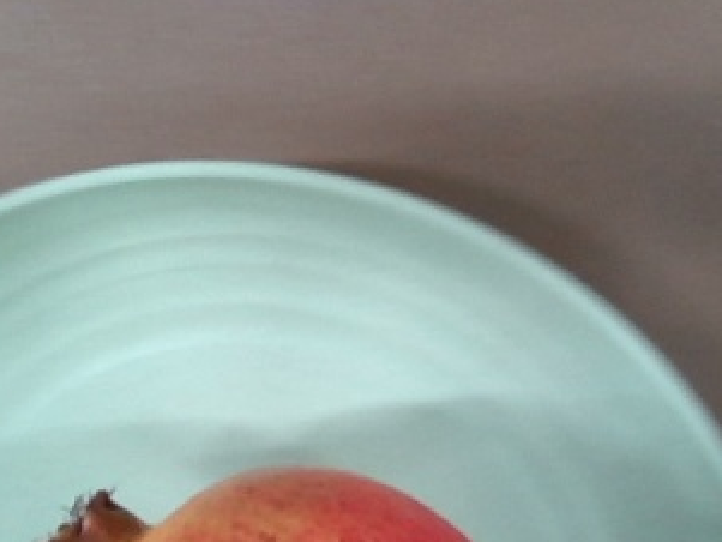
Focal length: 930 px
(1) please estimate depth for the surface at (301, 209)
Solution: ~17.7cm
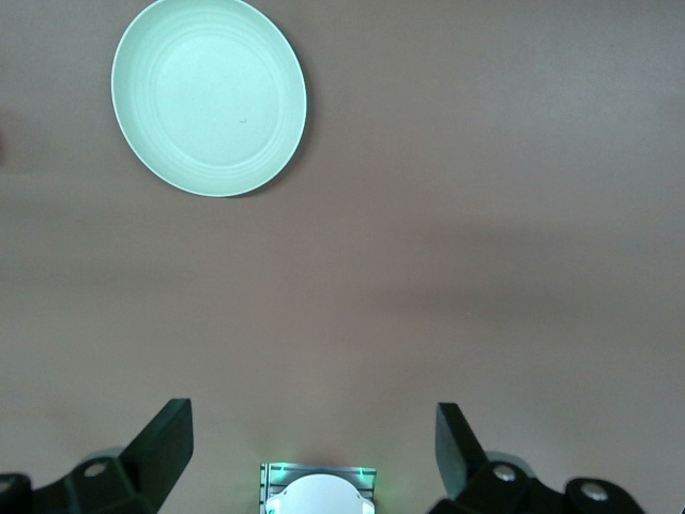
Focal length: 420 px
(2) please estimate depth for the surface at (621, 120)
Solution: ~52.8cm
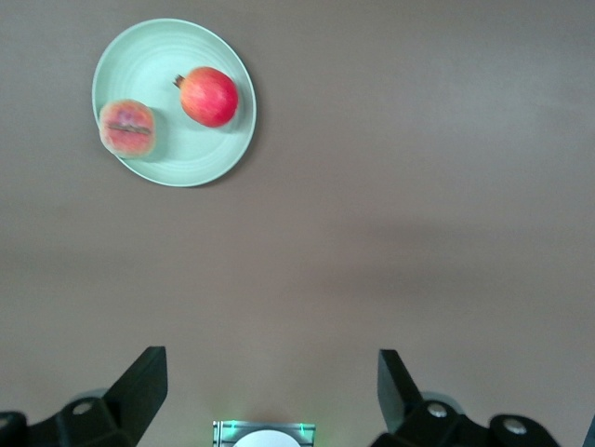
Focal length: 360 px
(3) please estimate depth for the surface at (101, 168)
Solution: ~54.7cm
